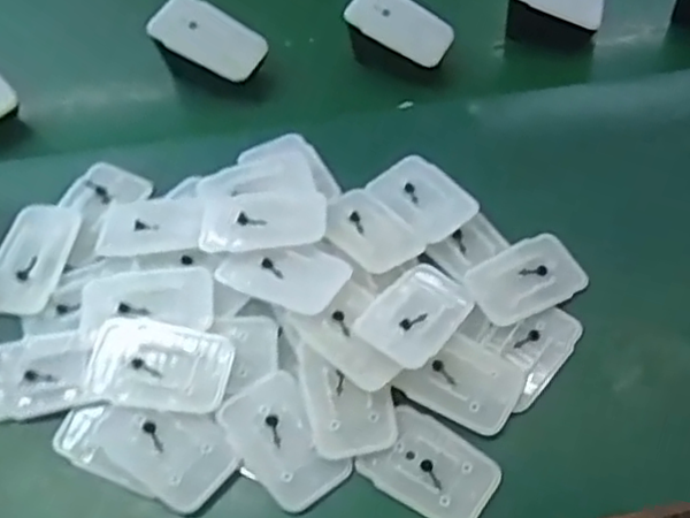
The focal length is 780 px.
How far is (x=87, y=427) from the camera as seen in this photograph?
41.6 cm

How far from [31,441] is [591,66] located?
1.411 ft

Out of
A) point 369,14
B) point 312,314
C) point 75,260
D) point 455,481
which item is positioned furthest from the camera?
point 369,14

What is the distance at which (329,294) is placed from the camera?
436 mm

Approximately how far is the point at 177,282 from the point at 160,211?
0.06 m

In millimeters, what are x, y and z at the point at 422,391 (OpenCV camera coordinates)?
(42, 72, 411)

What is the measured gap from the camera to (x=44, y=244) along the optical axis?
48.4 cm

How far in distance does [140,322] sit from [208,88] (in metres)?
0.19

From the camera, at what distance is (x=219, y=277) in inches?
17.78

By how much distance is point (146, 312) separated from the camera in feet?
1.46

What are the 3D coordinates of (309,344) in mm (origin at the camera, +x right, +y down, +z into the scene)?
(-17, 46, 419)

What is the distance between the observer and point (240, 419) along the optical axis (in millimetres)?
412

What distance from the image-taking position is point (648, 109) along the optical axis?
521 millimetres

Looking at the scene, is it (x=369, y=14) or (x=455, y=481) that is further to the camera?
(x=369, y=14)

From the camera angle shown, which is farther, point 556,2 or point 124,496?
point 556,2

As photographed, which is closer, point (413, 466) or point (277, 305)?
point (413, 466)

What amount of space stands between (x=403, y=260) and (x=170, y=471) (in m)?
0.17

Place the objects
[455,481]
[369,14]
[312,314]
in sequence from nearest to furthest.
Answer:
[455,481]
[312,314]
[369,14]

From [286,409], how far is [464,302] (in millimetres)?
113

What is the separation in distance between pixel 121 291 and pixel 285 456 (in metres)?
0.13

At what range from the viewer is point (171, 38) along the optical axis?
0.55m

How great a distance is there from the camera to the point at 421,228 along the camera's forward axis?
1.531 feet

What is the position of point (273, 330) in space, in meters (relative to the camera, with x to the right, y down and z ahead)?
(-0.037, 0.041, 0.439)
